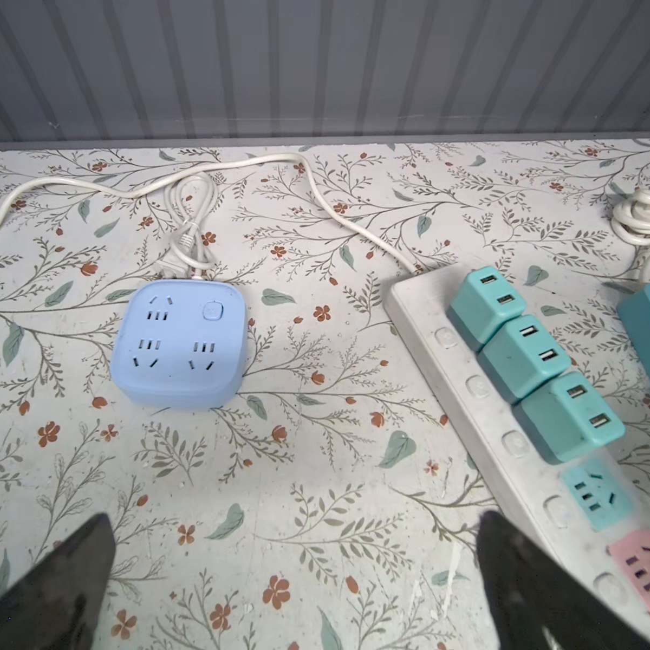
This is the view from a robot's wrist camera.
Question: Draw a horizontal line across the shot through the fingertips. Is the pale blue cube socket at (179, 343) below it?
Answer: No.

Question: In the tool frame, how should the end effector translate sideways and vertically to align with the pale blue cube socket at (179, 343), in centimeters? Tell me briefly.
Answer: Go 8.6 cm to the left and 5.1 cm down.

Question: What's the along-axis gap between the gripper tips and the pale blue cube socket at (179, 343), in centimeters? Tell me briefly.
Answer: Estimated 18.6 cm.

